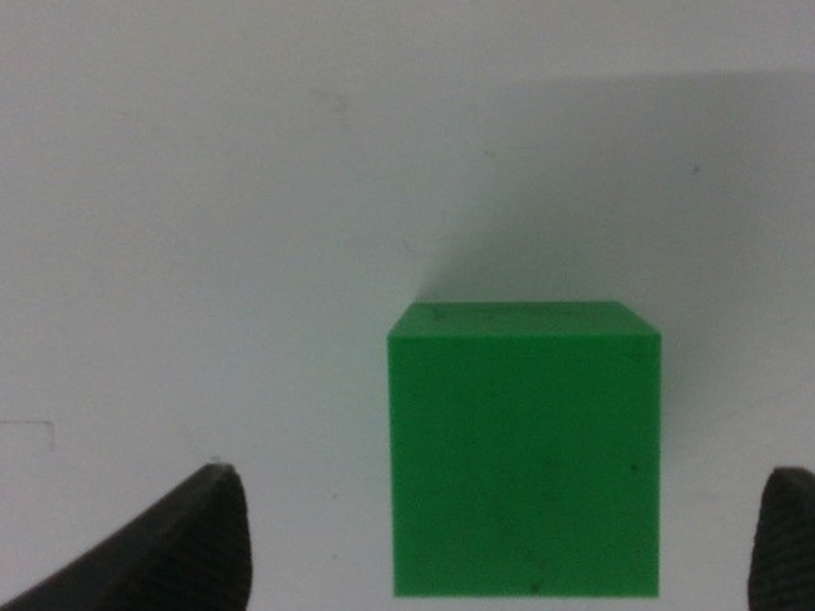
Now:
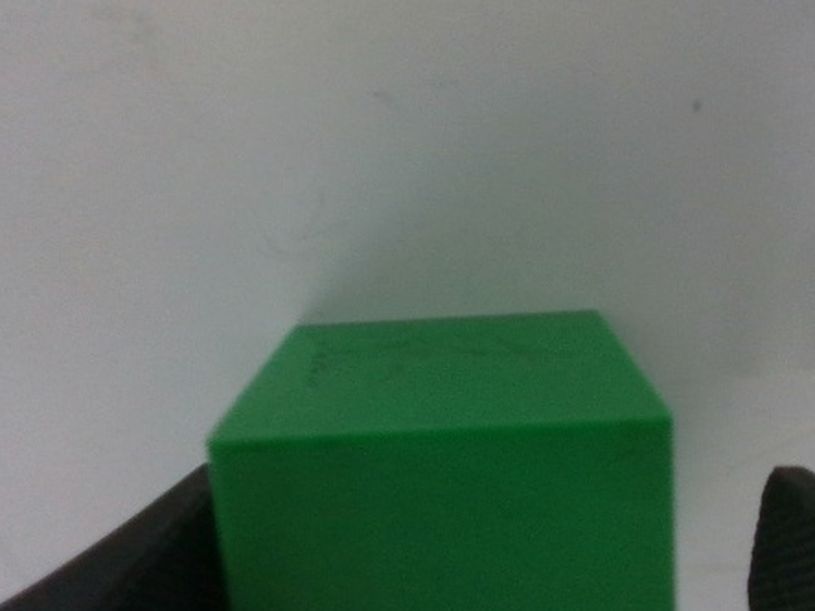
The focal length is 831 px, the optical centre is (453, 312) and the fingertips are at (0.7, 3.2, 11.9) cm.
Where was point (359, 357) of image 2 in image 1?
[465, 313]
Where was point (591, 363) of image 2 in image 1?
[613, 316]
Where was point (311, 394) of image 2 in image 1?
[440, 323]
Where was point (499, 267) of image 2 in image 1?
[556, 270]
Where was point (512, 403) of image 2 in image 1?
[569, 334]
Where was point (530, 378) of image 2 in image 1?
[578, 327]
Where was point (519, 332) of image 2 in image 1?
[567, 311]
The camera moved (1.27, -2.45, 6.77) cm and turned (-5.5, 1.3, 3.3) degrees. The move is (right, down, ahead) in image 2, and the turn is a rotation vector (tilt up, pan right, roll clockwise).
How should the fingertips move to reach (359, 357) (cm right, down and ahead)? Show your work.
Same point in image 1: (465, 313)
Lens distortion: small
Without the rotation = (465, 313) rotated by (5.5, -1.3, -3.3) degrees = (444, 233)
Parallax in y = 233 - 357 = -124 px
Pixels from centre = 233 - 312 = -79 px
Depth = (focal length · move down - pixels from centre · move ahead) / parallax = (831 · (-2.45) - (-79) · 6.77) / (-124) = (-2035.95 - (-534.83)) / (-124) = -1501.12 / (-124) = 12.1 cm
Right of the camera = (x - centre x) · depth / focal length = (359 - 453) · 12.1 / 831 = -1.4 cm
Down from the camera = (y - centre y) · depth / focal length = (357 - 312) · 12.1 / 831 = 0.7 cm
From the fingertips = (right, down, depth) - fingertips = (-1.4, 0.7, 12.1) - (0.7, 3.2, 11.9) = (-2.1, -2.5, 0.2) cm
Between the fingers? no
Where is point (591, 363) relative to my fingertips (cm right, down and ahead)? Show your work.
Same point in image 1: (613, 316)
Lens distortion: small
Without the rotation = (613, 316) rotated by (5.5, -1.3, -3.3) degrees = (592, 228)
Parallax in y = 228 - 363 = -135 px
Pixels from centre = 228 - 312 = -84 px
Depth = (focal length · move down - pixels from centre · move ahead) / parallax = (831 · (-2.45) - (-84) · 6.77) / (-135) = (-2035.95 - (-568.68)) / (-135) = -1467.27 / (-135) = 10.9 cm
Right of the camera = (x - centre x) · depth / focal length = (591 - 453) · 10.9 / 831 = 1.8 cm
Down from the camera = (y - centre y) · depth / focal length = (363 - 312) · 10.9 / 831 = 0.7 cm
From the fingertips = (right, down, depth) - fingertips = (1.8, 0.7, 10.9) - (0.7, 3.2, 11.9) = (1.1, -2.5, -1.0) cm
Between the fingers? no
